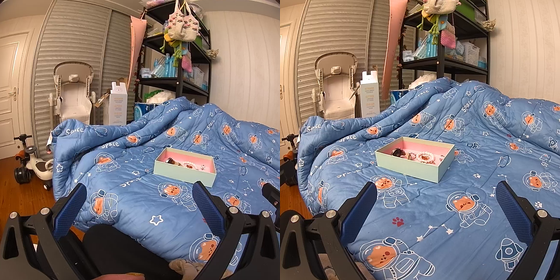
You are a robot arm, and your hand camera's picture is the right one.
Question: What depth would a depth sensor at the camera report for the surface at 475,72?
Answer: Approx. 1229 millimetres.

Question: I need the actual distance from the blue quilt near 484,176 to the surface at 437,26, not the on-screen one.
Answer: Approx. 890 millimetres.

Question: I want to know how far the blue quilt near 484,176 is from the camera.
Answer: Approx. 367 millimetres.

